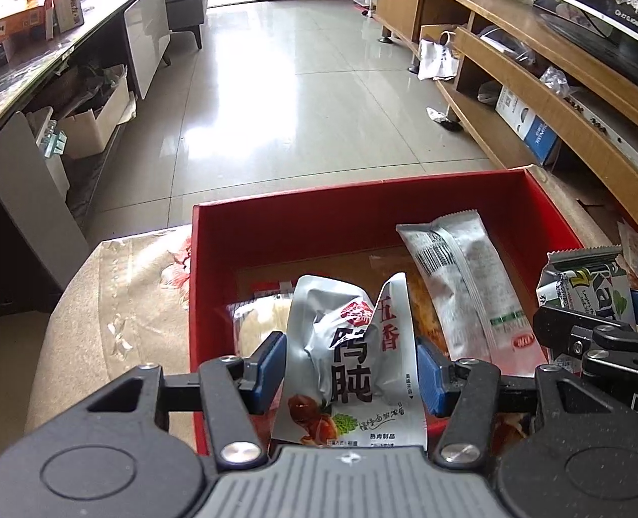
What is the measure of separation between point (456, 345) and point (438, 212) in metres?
0.127

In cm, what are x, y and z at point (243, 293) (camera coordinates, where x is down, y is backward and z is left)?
(2.7, -28.8, 5.9)

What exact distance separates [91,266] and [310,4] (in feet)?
7.508

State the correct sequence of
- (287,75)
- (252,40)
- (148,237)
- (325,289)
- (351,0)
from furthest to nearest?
(351,0), (252,40), (287,75), (148,237), (325,289)

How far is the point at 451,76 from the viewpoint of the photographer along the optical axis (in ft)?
2.892

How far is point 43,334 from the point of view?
439 mm

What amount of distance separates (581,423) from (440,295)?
18.0 cm

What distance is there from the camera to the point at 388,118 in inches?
38.78

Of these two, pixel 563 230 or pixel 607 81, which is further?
pixel 607 81

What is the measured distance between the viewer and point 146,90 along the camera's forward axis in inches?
35.48

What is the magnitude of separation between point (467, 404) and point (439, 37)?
1.169 metres

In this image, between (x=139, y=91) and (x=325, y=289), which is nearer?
(x=325, y=289)

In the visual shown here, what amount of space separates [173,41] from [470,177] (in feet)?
5.711

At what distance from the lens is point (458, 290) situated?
0.224m

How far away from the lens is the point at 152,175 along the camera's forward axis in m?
0.820

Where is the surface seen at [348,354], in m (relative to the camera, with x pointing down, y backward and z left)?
(0.037, -0.140, -0.011)

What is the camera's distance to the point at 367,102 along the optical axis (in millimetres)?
1043

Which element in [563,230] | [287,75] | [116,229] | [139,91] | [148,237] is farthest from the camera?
[287,75]

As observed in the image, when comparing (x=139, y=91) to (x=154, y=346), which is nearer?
(x=154, y=346)

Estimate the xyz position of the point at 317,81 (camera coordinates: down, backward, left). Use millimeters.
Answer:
(-586, -1140, 14)

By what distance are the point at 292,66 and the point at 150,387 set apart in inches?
53.42

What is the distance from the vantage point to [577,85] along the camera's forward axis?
0.480m

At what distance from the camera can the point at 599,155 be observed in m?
0.425
